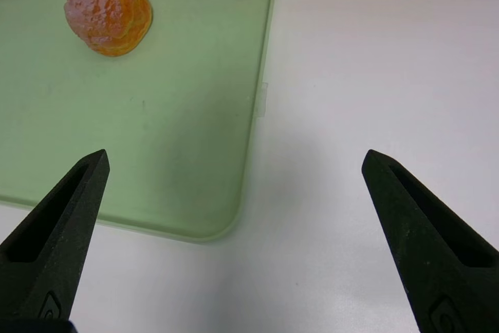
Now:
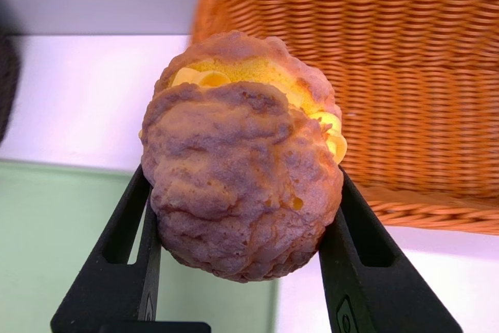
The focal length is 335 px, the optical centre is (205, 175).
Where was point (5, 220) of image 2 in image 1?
[26, 15]
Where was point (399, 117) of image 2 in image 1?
out of view
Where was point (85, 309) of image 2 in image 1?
on the gripper
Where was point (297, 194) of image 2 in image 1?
out of view
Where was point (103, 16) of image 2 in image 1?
out of view
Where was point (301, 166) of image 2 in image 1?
out of view
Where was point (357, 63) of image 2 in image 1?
out of view
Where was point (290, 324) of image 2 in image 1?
[283, 68]
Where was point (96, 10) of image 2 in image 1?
out of view
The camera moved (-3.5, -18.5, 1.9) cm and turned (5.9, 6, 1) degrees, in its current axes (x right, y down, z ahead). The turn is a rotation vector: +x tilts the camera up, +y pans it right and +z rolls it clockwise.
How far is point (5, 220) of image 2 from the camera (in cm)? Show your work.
In image 1: (26, 15)
Lens distortion: small
Corrected for the turn = (26, 15) rotated by (-5.9, -6, -1) degrees = (-15, 50)
Disparity in y = 50 - 220 = -170 px
Pixels from centre = 50 - 175 = -125 px
Depth = (focal length × move down - pixels from centre × move ahead) / disparity = (335 × (-18.5) - (-125) × 1.9) / (-170) = (-6197.5 - (-237.5)) / (-170) = -5960 / (-170) = 35.1 cm
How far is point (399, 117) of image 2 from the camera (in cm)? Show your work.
In image 1: out of view, so can't triangulate
Estimated depth ≈ 29.3 cm
